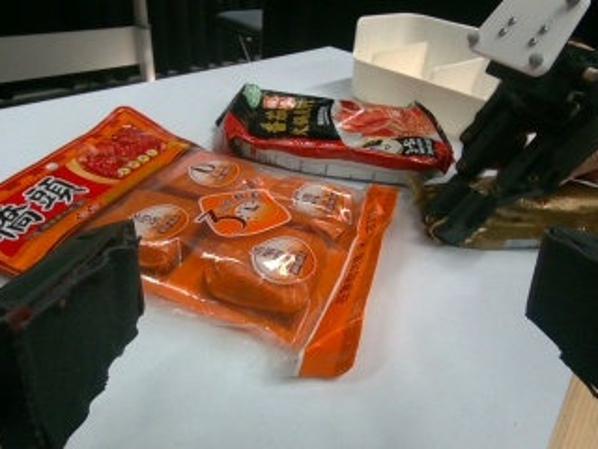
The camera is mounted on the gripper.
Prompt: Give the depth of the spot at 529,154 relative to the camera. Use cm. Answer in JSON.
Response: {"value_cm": 24.6}

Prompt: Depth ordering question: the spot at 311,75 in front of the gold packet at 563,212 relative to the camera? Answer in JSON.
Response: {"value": false}

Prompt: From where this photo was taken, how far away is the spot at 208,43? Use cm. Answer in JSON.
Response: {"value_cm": 252.5}

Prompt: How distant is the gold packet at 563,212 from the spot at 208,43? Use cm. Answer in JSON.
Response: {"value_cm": 261.6}

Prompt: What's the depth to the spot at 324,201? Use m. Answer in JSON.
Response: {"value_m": 0.274}

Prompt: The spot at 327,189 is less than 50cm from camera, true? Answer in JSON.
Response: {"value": true}

